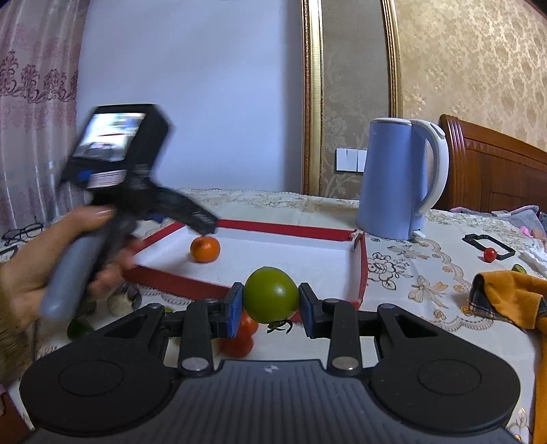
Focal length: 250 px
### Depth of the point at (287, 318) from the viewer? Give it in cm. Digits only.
13.0

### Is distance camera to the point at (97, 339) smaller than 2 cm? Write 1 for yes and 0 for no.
0

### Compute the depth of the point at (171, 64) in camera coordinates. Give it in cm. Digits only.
94.9

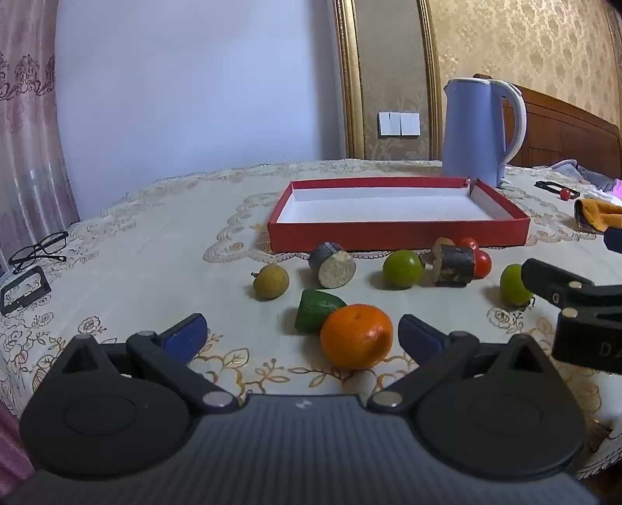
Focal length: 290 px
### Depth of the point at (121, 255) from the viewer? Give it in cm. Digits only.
34.8

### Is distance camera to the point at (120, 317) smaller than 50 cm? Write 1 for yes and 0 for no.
1

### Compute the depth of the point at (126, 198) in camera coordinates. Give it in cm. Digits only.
67.8

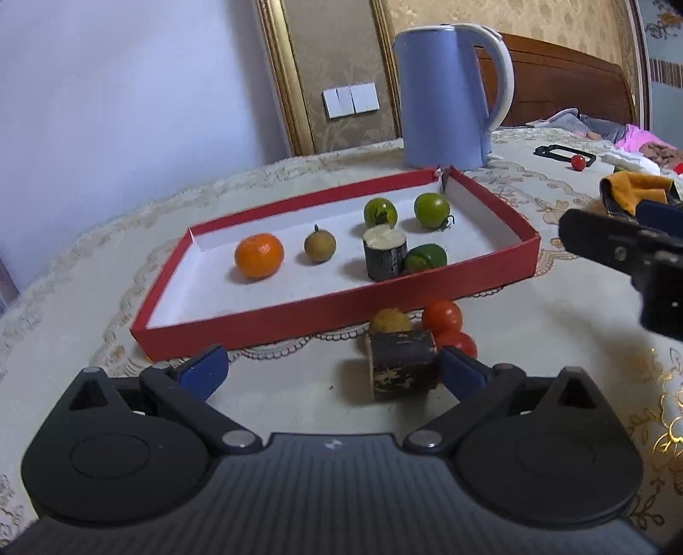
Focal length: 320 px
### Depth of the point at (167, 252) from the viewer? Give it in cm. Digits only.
39.0

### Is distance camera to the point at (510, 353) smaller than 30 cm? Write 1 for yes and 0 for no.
1

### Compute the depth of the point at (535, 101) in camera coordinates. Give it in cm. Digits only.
102.0

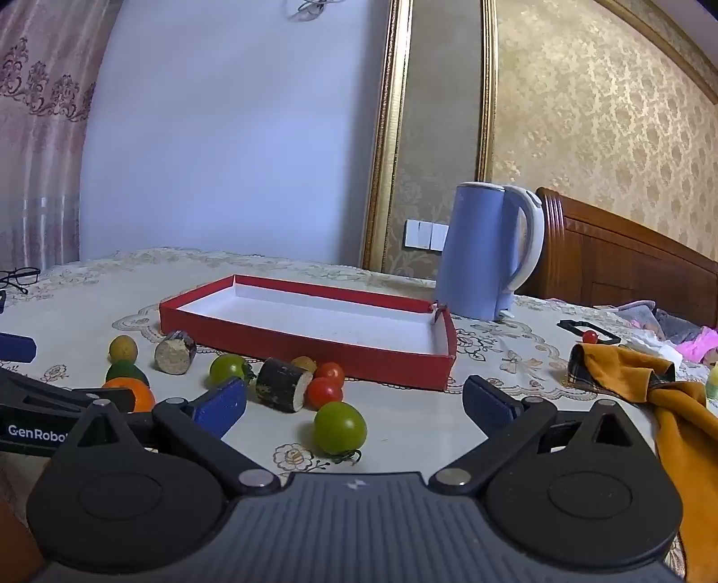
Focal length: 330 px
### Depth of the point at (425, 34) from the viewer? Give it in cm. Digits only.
91.1

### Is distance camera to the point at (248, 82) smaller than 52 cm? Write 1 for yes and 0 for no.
0

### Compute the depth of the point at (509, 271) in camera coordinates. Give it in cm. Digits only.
52.0

